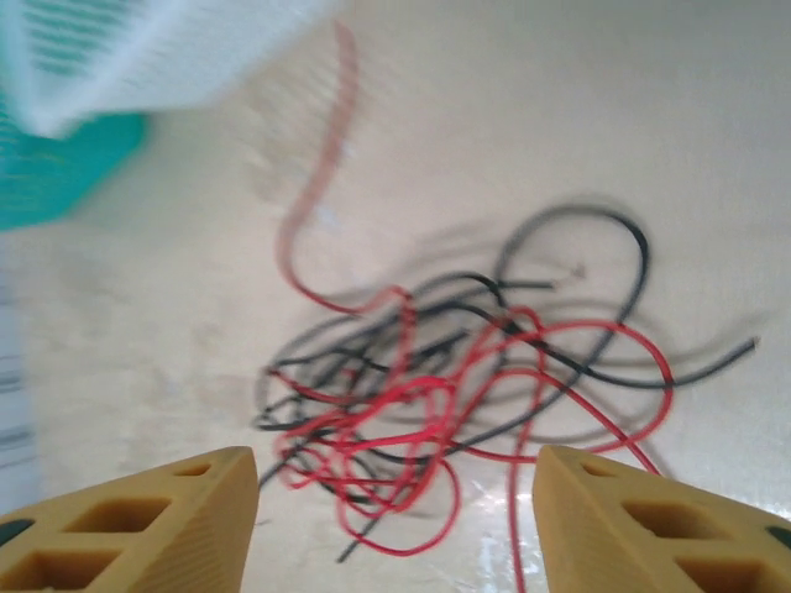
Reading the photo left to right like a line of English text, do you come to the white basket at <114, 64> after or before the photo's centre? Before.
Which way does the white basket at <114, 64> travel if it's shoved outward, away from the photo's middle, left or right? Left.
